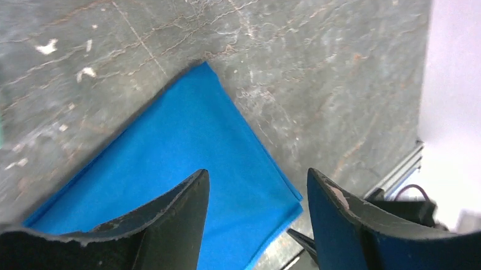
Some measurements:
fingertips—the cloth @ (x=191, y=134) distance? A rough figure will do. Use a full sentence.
From the end effector fingertips to the cloth @ (x=191, y=134) it is 0.11 m.
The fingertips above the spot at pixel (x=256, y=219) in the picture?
Yes.
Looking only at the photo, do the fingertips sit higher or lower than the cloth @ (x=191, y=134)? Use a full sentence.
In the photo, the fingertips appear lower than the cloth @ (x=191, y=134).
